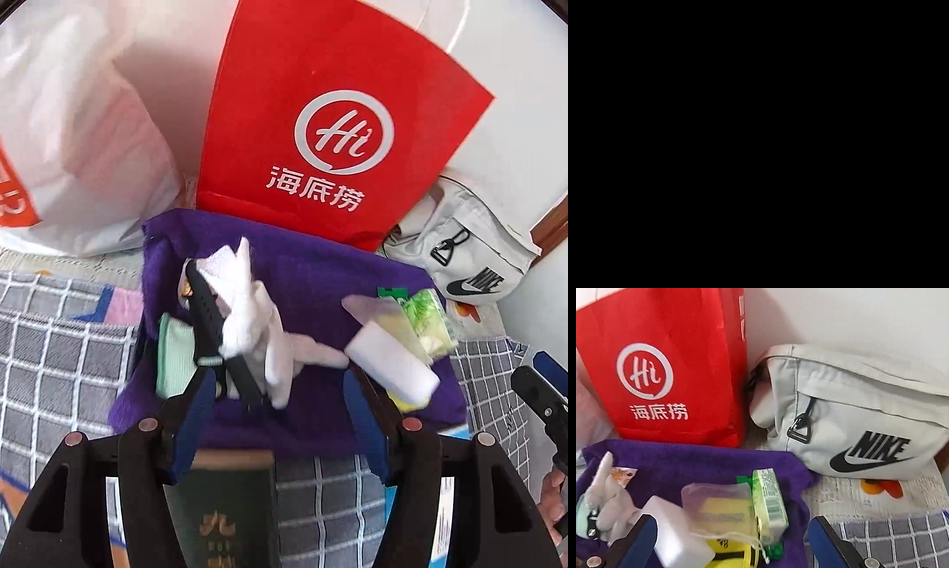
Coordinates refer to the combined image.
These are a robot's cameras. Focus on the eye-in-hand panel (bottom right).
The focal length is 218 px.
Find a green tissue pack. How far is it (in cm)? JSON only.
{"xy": [769, 502], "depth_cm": 22.0}
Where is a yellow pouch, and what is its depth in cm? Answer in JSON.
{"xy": [729, 558], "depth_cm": 21.8}
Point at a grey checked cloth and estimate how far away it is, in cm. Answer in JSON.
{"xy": [888, 554], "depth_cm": 21.6}
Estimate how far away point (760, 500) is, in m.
0.227
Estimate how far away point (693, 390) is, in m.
0.263
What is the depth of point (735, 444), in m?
0.328
